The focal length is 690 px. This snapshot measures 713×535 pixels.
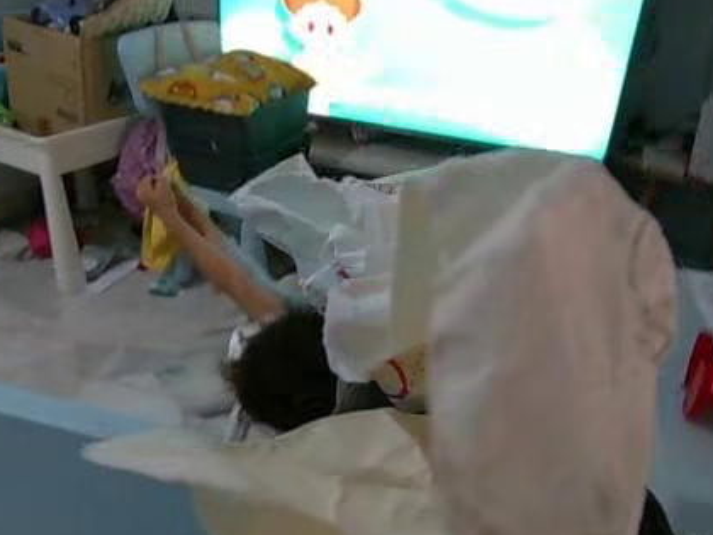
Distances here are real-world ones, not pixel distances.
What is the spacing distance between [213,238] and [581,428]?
1.00 meters

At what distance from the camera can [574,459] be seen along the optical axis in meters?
0.06

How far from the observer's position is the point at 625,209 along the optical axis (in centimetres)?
7.1

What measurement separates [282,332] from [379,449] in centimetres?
83.0

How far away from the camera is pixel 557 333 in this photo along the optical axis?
0.06 metres

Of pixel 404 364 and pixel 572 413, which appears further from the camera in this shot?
pixel 404 364

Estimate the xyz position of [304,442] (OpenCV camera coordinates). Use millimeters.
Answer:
(-6, 21, 81)

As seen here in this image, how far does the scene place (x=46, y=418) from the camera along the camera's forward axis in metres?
0.40

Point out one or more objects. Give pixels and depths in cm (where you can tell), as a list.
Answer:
- bright screen (442, 7)
- crumpled white tissue (488, 416): 5.8 cm

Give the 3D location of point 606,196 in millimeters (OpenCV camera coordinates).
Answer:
(25, -7, 69)

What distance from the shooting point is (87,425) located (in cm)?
39.7

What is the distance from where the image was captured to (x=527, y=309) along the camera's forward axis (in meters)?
0.06

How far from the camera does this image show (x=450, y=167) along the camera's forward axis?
72 millimetres

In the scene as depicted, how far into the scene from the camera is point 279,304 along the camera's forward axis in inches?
40.36
